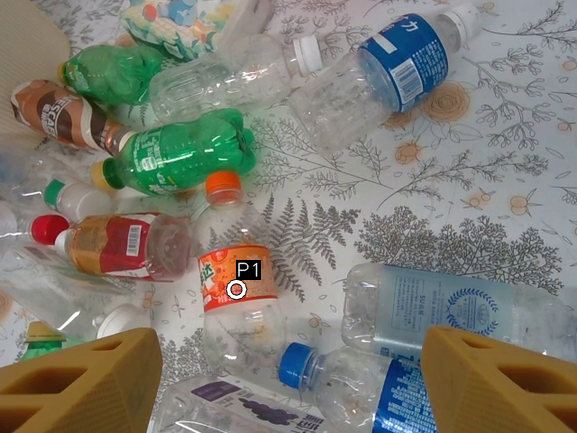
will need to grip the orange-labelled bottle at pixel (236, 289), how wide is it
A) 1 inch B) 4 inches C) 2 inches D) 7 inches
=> C
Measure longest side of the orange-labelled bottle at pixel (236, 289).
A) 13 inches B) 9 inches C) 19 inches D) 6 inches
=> D
